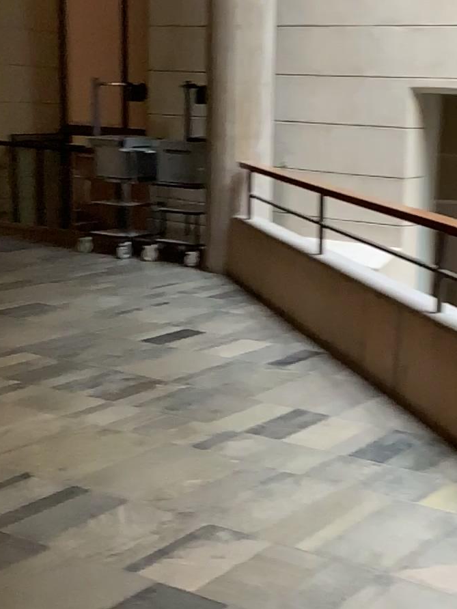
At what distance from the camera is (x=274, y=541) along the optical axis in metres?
3.66

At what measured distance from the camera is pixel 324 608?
10.4 ft

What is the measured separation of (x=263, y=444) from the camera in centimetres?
463

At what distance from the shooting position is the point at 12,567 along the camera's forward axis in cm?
347

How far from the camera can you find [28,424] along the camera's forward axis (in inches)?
191
